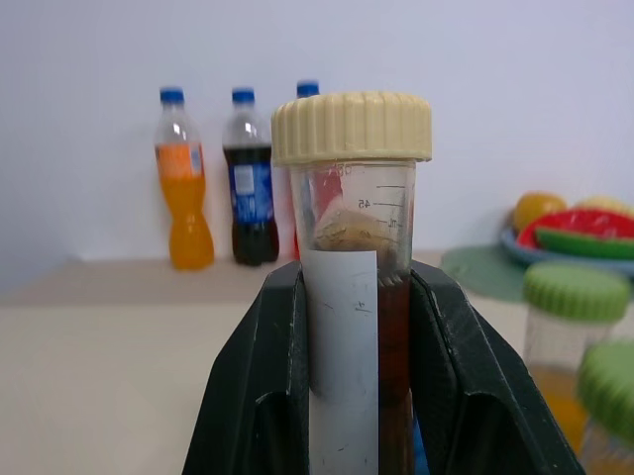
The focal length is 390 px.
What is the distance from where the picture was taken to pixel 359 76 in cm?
53.8

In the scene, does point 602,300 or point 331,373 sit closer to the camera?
point 331,373

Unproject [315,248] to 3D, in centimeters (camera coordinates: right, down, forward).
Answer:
(0.0, 0.2, 7.9)

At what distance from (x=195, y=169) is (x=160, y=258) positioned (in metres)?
0.172

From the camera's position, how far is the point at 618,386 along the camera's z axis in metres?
0.123

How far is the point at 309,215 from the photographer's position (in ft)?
0.256

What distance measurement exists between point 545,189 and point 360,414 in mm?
611

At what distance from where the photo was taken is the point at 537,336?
15.0 centimetres

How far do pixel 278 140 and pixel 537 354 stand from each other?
13.6 cm

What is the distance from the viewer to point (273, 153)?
0.081 meters

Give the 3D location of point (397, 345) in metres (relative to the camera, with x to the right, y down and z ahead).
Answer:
(0.017, 0.022, 0.081)

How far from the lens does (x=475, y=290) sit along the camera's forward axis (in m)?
0.451

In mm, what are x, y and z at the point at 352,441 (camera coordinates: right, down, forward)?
(7, 42, 81)

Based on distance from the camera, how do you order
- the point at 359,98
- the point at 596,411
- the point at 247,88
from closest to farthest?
the point at 359,98 < the point at 596,411 < the point at 247,88

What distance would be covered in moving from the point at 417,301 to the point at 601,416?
98mm

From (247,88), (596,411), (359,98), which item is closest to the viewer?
(359,98)

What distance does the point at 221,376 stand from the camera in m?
0.063

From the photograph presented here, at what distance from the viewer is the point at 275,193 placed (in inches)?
22.78

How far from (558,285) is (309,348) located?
10.6cm

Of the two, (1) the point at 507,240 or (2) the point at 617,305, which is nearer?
(2) the point at 617,305

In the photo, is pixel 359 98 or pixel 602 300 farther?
pixel 602 300

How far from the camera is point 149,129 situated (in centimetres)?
56.6
